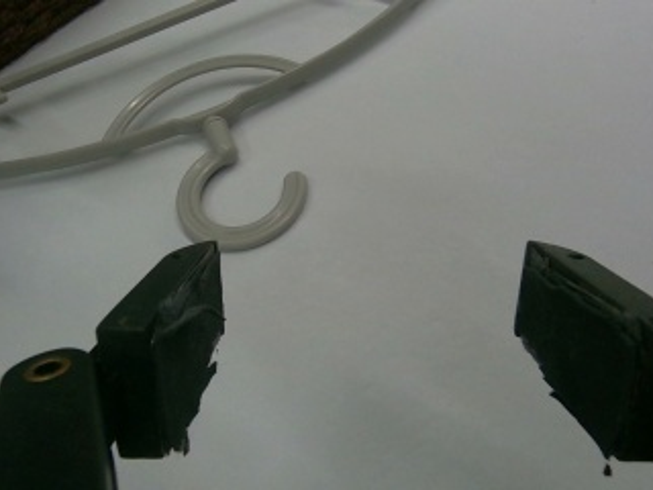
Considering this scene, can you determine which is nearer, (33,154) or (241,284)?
(241,284)

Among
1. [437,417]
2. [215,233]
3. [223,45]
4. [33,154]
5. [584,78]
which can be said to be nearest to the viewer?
[437,417]

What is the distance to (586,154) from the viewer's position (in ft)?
0.688

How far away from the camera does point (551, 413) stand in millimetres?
153

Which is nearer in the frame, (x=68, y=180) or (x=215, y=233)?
(x=215, y=233)

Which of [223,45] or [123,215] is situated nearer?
[123,215]

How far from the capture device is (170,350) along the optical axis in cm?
7.2

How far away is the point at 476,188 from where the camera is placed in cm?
20.8

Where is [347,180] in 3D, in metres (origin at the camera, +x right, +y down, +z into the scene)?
(0.011, -0.032, 0.221)

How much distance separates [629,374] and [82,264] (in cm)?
22.3

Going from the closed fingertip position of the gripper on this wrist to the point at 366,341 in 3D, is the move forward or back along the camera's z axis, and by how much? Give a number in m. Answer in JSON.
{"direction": "forward", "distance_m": 0.064}

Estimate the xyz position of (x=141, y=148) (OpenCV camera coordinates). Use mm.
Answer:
(-106, -56, 255)

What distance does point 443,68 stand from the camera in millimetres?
256

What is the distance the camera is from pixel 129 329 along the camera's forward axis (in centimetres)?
6.6

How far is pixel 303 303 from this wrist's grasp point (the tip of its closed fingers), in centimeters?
8.1

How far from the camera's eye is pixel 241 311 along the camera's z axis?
0.190 m

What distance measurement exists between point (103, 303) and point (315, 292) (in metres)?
0.098

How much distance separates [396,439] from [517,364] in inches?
2.07

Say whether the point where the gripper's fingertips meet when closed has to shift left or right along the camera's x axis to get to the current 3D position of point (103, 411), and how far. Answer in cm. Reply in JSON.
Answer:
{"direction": "left", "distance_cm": 4.0}

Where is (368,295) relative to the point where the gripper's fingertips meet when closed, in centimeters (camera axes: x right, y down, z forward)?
(0.7, 1.5, 7.4)

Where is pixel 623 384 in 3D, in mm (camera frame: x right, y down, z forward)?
(46, 22, 68)

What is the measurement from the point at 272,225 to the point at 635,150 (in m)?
0.176

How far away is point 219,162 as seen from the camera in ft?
0.771

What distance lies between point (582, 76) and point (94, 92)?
0.971 ft

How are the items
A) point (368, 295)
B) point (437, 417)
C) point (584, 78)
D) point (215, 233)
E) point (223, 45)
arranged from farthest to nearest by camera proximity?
point (223, 45)
point (584, 78)
point (215, 233)
point (368, 295)
point (437, 417)

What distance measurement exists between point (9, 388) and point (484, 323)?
15.4 centimetres

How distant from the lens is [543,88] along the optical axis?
23.7 cm
